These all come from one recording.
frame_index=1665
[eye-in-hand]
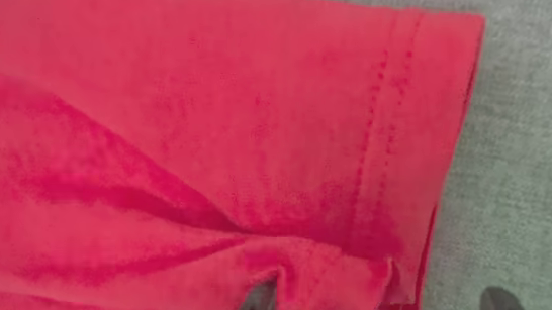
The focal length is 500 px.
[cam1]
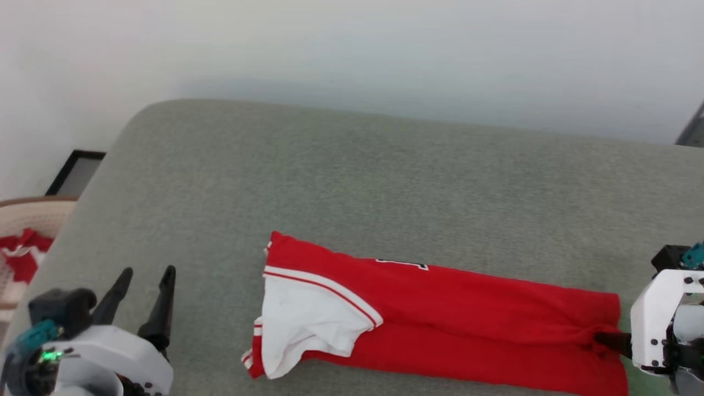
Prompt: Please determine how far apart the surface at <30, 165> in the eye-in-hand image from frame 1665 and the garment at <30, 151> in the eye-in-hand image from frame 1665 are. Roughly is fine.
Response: 3 millimeters

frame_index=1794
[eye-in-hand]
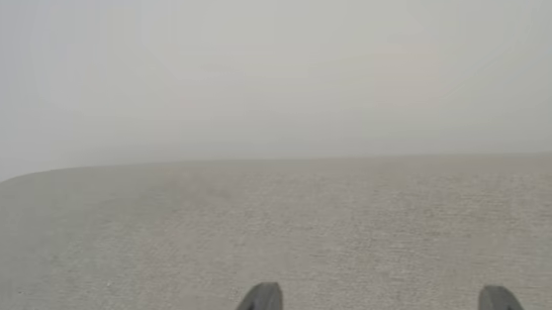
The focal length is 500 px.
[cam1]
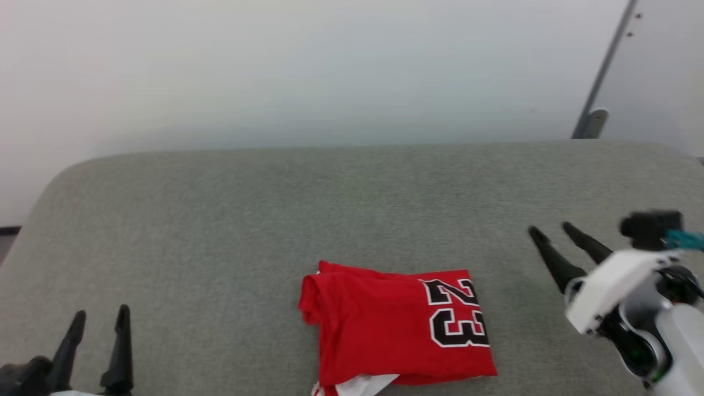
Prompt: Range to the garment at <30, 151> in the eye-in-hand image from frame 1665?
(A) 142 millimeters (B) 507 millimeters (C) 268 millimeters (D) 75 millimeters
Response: (A) 142 millimeters

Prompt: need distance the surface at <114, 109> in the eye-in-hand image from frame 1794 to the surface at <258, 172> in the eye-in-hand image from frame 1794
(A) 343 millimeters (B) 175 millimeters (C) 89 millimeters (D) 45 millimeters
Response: (A) 343 millimeters

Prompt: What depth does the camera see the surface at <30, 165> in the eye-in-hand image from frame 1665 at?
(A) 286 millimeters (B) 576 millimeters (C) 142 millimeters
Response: (C) 142 millimeters

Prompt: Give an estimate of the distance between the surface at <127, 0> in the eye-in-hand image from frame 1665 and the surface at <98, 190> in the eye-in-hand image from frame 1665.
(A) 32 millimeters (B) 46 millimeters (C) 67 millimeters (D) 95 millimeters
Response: (B) 46 millimeters

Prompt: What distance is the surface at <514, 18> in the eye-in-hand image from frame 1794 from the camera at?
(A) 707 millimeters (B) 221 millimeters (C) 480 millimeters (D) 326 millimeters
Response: (C) 480 millimeters

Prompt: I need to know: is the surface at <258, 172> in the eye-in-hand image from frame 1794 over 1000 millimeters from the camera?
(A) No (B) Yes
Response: (A) No

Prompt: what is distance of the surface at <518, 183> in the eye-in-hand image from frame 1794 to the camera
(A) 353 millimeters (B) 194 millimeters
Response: (A) 353 millimeters

